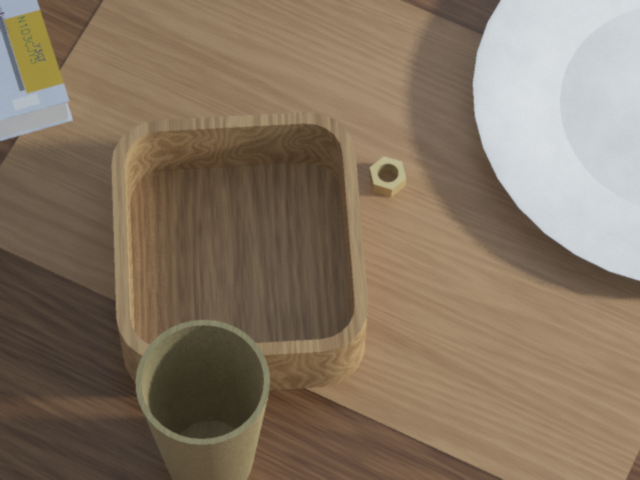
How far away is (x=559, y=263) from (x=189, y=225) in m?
0.215

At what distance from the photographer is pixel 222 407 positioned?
4.055 feet

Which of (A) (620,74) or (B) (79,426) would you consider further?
(A) (620,74)

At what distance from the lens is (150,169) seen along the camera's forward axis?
4.308 ft

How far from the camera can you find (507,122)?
1.323 meters

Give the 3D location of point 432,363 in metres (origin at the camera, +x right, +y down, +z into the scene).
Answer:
(0.063, 0.070, 1.272)

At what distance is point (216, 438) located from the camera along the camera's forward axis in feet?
3.710

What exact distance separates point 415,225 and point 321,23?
146mm

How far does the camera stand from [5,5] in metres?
1.341

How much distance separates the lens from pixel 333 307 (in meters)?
1.283

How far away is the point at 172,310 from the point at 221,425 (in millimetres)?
75

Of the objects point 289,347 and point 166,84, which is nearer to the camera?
point 289,347

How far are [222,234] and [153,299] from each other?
0.056 m

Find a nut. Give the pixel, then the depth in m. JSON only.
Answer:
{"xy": [390, 167], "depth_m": 1.319}

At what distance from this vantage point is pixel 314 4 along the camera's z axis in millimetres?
1373

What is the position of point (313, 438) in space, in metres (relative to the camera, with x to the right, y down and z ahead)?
(-0.004, 0.110, 1.253)

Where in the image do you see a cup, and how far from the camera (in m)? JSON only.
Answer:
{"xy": [204, 399], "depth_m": 1.230}

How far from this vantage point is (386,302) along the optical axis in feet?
4.226
